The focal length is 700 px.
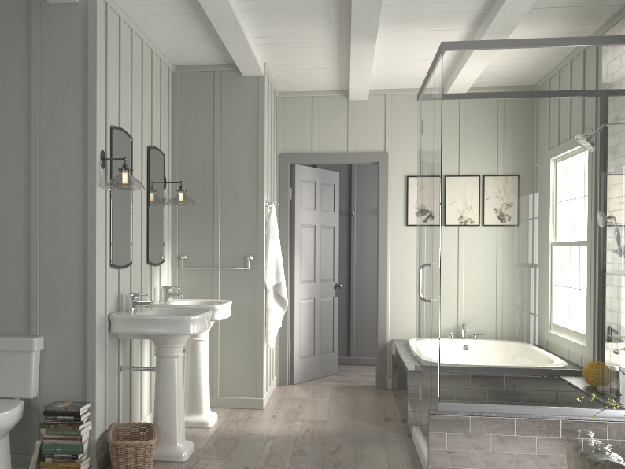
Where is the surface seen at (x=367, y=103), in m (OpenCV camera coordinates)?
(0.51, -1.22, 6.60)

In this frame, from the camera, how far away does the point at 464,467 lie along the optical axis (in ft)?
11.8

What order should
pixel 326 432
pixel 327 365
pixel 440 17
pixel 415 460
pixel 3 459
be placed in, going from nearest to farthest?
pixel 3 459 < pixel 415 460 < pixel 440 17 < pixel 326 432 < pixel 327 365

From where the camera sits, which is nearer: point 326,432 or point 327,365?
point 326,432

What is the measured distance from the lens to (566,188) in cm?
365

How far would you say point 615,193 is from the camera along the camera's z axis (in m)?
3.64

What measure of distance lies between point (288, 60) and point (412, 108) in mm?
1527

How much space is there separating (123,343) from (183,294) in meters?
1.28

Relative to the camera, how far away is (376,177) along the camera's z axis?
310 inches

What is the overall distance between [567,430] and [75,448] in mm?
2565

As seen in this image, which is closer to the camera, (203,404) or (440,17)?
(440,17)

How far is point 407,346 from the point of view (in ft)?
19.9

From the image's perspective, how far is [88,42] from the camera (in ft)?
12.7

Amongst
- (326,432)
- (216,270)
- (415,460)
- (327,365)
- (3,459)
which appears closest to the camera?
(3,459)

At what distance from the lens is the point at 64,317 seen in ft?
12.6

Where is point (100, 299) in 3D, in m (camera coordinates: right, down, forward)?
(-1.23, 0.38, 3.93)

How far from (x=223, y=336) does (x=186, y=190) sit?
1216 mm

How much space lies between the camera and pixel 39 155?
3.88 m

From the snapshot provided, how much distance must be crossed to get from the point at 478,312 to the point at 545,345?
14.5 inches

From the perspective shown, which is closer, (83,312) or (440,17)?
(83,312)

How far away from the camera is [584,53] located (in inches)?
144

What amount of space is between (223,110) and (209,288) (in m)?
1.45

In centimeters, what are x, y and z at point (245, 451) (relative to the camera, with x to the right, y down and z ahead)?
(-42, 138, 437)
